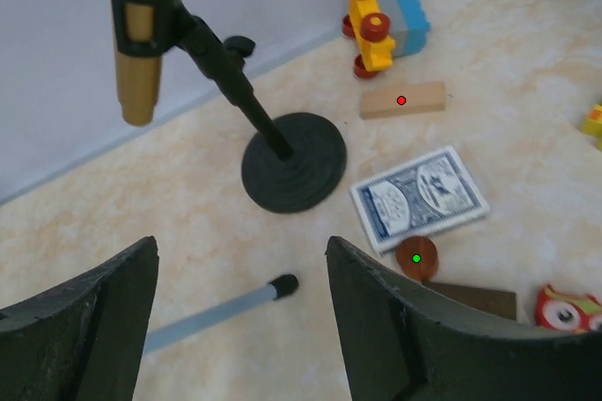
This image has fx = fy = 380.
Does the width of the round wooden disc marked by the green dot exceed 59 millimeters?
no
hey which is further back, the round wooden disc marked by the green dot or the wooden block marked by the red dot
wooden block
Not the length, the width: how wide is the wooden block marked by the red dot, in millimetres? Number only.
30
